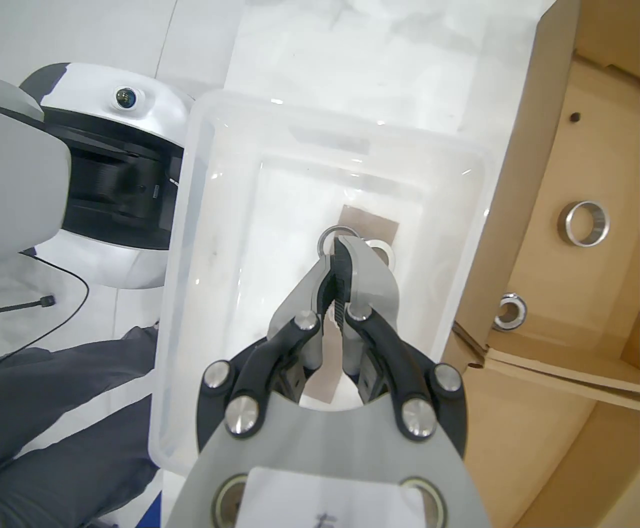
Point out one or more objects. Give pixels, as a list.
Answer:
- clear tray (200,149)
- steel ring (322,241)

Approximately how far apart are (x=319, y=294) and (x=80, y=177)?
0.771m

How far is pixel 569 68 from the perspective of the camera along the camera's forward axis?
0.168 m

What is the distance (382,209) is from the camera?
0.779 ft

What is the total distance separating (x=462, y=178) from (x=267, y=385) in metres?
0.246

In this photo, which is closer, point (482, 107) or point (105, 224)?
point (482, 107)

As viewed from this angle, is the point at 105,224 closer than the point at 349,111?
No

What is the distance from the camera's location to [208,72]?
0.807 metres

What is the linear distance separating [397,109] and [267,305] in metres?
0.250

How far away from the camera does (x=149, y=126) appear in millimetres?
533

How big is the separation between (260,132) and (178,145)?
48.7 centimetres

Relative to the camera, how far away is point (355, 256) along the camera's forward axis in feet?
0.346

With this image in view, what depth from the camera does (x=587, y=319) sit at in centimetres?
23.6

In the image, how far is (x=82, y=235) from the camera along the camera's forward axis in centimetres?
55.2

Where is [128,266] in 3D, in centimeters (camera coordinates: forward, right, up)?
(59.1, -55.9, -5.1)

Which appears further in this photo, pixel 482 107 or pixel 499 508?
pixel 499 508

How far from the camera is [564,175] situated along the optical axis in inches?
8.67

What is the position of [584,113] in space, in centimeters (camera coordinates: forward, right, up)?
(21.0, 23.2, 12.6)
